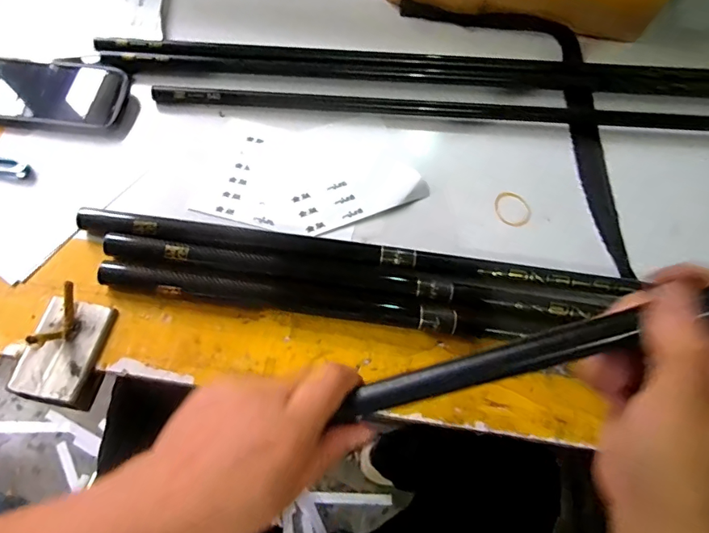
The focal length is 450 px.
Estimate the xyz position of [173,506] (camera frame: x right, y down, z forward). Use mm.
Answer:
(-85, 111, 208)

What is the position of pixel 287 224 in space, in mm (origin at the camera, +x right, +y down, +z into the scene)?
(-66, -41, 441)

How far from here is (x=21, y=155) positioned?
432mm

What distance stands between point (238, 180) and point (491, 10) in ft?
1.344

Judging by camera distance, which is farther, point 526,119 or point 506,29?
point 506,29

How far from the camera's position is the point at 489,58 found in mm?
573

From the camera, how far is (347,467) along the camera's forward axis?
40.57 inches

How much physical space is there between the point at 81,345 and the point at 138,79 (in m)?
0.301

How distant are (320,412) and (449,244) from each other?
10.73 inches

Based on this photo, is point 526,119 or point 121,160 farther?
point 526,119

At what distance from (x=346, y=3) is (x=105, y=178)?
39.0 cm

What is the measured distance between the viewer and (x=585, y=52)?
587mm

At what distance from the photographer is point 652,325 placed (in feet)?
0.704

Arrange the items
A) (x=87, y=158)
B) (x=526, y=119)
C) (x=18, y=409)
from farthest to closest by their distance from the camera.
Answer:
(x=18, y=409) > (x=526, y=119) > (x=87, y=158)

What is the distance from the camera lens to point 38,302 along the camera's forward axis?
37.7 centimetres

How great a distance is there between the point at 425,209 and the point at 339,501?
76.1 cm

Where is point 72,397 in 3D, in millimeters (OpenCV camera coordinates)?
(-223, 103, 347)

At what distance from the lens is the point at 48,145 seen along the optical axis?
0.446 m

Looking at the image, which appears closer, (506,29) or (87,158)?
(87,158)

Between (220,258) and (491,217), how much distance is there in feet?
0.908

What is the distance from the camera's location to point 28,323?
0.368m

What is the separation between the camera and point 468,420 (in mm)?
383

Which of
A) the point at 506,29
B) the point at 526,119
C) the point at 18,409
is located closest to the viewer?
the point at 526,119
